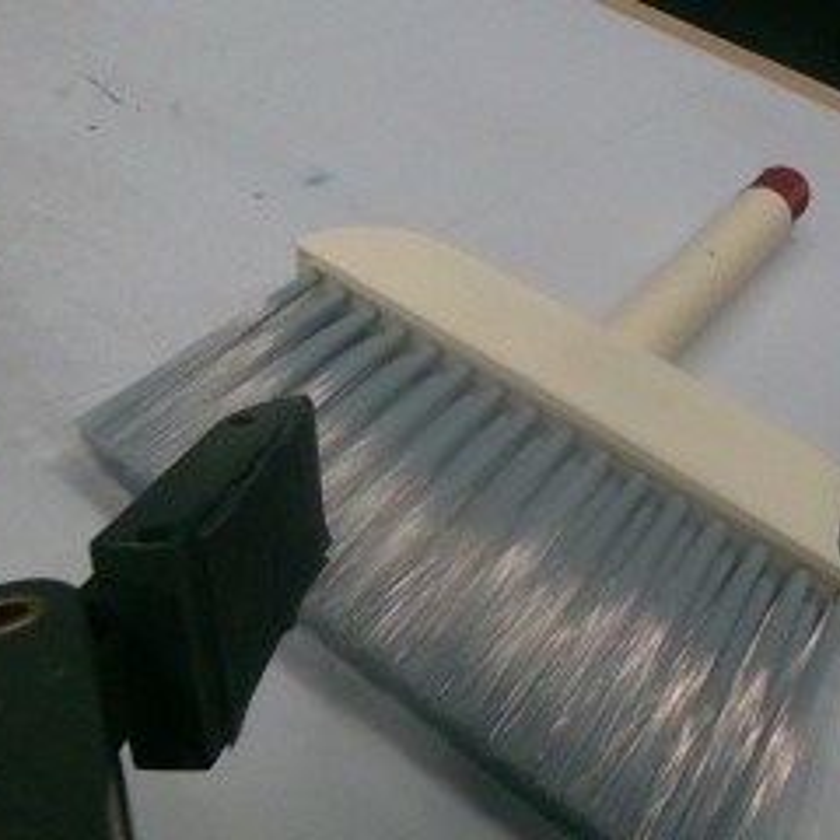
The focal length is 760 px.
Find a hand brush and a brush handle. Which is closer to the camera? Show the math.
Hand brush: at (582, 586), depth ≈ 15.0 cm
Brush handle: at (663, 316), depth ≈ 22.5 cm
Comparison: 15.0 < 22.5
Closer: hand brush
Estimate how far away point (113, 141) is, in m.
0.246
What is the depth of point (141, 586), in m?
0.065
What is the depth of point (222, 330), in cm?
17.7
